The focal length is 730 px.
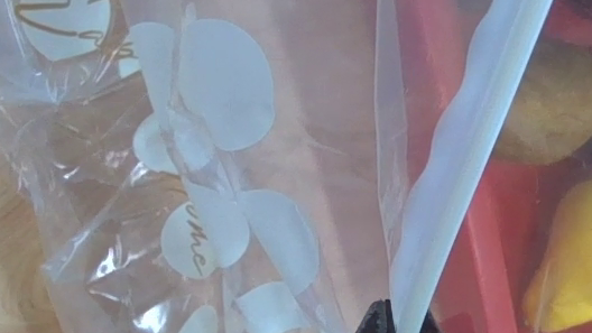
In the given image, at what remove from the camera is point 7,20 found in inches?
10.68

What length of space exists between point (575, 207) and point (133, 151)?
19.2cm

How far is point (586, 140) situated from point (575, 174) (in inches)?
0.64

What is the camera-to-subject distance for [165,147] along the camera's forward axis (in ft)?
0.96

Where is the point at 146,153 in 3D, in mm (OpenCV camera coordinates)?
(-56, -5, 291)

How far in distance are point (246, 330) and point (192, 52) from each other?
116mm

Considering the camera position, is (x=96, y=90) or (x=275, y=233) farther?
(x=275, y=233)

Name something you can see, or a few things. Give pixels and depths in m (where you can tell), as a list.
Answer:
- bag [183, 153]: 0.294 m
- white zipper strip [502, 68]

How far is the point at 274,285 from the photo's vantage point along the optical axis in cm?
30.8

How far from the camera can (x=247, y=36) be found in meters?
0.29

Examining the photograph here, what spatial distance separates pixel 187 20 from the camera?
287 mm

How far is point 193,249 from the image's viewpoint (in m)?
0.30

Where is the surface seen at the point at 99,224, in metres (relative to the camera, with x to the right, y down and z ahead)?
(-0.074, 0.023, 0.291)

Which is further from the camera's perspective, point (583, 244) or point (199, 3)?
point (583, 244)

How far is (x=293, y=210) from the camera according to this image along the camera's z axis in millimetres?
303

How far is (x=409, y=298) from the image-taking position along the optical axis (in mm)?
119

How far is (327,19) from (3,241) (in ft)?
0.49
